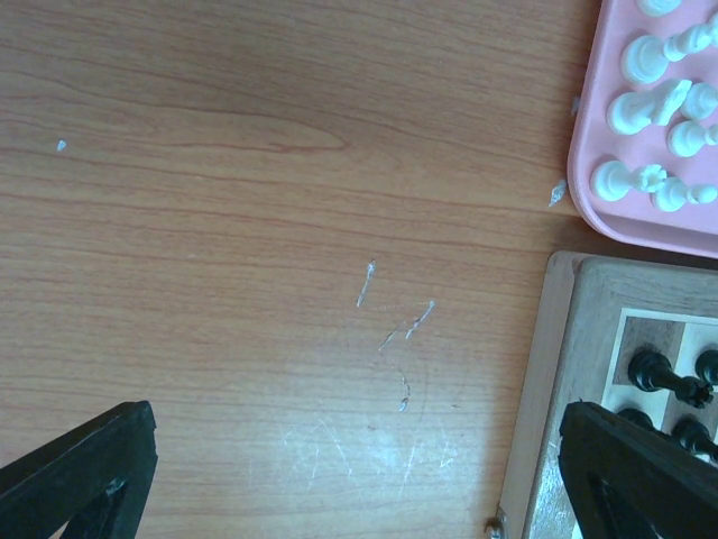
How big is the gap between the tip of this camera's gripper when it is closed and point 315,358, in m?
0.10

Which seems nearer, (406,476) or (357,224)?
(357,224)

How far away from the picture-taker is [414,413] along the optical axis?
20.3 centimetres

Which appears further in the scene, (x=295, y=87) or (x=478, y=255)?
(x=478, y=255)

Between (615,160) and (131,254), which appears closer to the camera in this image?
(131,254)

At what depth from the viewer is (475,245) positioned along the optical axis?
0.642 ft

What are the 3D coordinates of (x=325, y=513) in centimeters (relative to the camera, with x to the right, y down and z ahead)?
(-1.3, 11.3, 20.3)

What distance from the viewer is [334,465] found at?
20.1 cm

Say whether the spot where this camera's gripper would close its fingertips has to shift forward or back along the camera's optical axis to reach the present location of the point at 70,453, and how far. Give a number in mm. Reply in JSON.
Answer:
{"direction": "back", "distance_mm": 27}

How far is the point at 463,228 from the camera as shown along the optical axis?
19.4 centimetres

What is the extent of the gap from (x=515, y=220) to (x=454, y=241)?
1.18 inches

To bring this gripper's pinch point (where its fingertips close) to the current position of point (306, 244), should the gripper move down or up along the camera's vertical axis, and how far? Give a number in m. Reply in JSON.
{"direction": "up", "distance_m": 0.046}

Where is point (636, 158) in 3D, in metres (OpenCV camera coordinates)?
(0.129, -0.051, 0.198)

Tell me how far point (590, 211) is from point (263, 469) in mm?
183

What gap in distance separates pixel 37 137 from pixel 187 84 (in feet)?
0.19

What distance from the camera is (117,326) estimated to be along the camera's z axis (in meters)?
0.18

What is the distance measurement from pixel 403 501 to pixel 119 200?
0.603 feet

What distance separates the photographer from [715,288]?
0.19 m

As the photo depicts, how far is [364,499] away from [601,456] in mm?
151

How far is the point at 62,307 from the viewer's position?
0.564 ft

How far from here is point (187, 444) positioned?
188 millimetres

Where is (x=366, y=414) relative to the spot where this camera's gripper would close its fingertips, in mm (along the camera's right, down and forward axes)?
(5, 31, 104)

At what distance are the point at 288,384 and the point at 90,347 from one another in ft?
0.27

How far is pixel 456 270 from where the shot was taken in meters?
0.20

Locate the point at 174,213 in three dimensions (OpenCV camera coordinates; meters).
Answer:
(-0.072, -0.023, 0.174)
